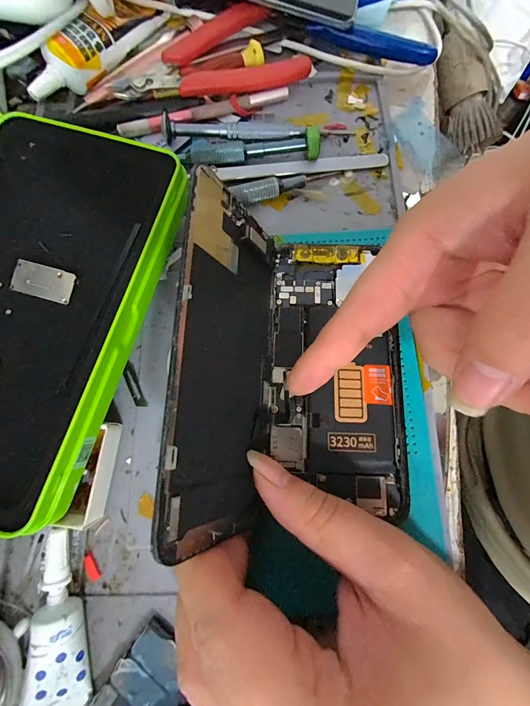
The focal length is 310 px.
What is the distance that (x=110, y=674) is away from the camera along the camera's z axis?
137 millimetres

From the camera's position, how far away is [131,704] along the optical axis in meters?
0.133

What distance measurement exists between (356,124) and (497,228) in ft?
0.535

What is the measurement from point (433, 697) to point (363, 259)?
177 millimetres

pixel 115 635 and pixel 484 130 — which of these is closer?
pixel 115 635

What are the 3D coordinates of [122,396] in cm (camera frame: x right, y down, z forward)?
(-7.9, 2.4, 17.0)

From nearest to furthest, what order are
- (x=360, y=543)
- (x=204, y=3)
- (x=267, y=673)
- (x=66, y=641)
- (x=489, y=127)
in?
(x=267, y=673), (x=360, y=543), (x=66, y=641), (x=204, y=3), (x=489, y=127)

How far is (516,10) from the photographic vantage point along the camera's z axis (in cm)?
56.8

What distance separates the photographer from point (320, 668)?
0.087m

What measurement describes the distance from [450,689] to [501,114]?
1004 mm

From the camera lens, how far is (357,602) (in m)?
0.106

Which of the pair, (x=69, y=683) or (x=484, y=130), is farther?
(x=484, y=130)

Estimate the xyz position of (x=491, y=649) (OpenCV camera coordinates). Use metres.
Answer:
(0.071, 0.093, 0.097)

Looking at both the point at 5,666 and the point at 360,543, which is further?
the point at 5,666

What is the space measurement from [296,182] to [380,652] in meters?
0.224

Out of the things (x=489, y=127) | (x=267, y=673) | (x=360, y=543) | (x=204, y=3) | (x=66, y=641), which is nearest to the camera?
(x=267, y=673)

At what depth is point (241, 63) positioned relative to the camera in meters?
0.206

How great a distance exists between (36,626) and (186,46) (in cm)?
33.0

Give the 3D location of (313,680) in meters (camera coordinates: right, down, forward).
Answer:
(0.013, 0.090, 0.084)

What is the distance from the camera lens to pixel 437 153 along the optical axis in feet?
0.710

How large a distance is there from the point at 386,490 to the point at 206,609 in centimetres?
9.6

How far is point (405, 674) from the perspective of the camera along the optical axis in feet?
0.289

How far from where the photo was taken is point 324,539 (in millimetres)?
113
